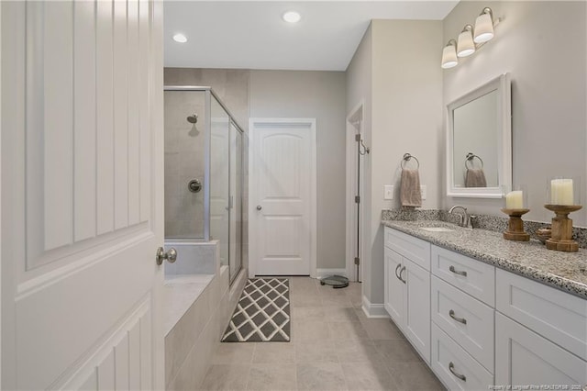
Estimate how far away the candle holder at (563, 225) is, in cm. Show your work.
Edge pixels: (563, 204), (563, 251)
Physical span ≈ 20.6 cm
Span in the image = 251 - 204 = 47 px
Focal length ≈ 260 px
Depth = focal length · physical span / span in the image = 260 · 20.6 / 47 = 114.0 cm
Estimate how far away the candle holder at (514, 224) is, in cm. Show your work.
Edge pixels: (516, 208), (516, 241)
Physical span ≈ 17.6 cm
Span in the image = 241 - 208 = 33 px
Depth = focal length · physical span / span in the image = 260 · 17.6 / 33 = 138.7 cm
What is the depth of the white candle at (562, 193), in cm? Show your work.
Edge pixels: (562, 178), (562, 205)
Physical span ≈ 11.8 cm
Span in the image = 205 - 178 = 27 px
Depth = focal length · physical span / span in the image = 260 · 11.8 / 27 = 113.6 cm
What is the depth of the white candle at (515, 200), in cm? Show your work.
Edge pixels: (514, 190), (514, 209)
Physical span ≈ 10.1 cm
Span in the image = 209 - 190 = 19 px
Depth = focal length · physical span / span in the image = 260 · 10.1 / 19 = 138.2 cm
